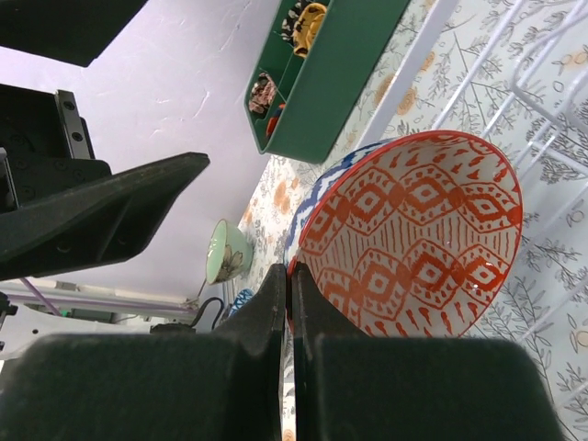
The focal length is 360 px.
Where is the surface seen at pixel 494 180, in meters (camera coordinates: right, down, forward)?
(0.091, -0.020, 0.164)

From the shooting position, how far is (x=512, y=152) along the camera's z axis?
0.784 ft

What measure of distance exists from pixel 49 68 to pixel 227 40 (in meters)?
0.286

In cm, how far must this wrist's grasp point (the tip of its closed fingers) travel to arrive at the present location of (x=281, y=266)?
1.2

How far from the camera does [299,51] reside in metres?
0.452

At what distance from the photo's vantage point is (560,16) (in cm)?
23.0

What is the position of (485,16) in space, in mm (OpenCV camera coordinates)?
(153, -166, 286)

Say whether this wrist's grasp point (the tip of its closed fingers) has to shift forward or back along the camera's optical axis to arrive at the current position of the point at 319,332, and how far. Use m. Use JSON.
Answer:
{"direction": "back", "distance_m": 0.070}

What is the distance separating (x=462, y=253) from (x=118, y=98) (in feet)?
2.051

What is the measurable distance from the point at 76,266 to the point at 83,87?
21.45 inches

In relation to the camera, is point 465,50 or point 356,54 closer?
point 465,50

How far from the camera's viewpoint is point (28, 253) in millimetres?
160

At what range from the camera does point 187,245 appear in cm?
86.7

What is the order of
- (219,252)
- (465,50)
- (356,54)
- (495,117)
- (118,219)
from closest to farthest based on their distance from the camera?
(118,219) → (495,117) → (465,50) → (356,54) → (219,252)

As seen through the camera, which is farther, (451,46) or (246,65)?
(246,65)

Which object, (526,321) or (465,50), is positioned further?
(465,50)

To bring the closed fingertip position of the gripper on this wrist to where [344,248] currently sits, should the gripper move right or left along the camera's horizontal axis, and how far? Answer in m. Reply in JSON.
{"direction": "right", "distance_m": 0.026}

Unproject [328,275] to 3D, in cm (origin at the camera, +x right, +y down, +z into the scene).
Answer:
(1.6, 2.4, 17.2)

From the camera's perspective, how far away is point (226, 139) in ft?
2.303

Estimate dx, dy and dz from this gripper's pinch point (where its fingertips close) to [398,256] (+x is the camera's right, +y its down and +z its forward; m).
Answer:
(0.056, -0.002, 0.039)

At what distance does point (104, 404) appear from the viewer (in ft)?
0.099

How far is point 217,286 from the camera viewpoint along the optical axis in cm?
82.8

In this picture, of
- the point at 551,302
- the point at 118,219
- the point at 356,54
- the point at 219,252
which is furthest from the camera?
the point at 219,252

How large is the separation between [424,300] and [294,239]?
0.310 ft

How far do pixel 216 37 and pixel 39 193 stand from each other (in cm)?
49.9

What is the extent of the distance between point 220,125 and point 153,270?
1.404 ft

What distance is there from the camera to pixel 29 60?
0.555 metres
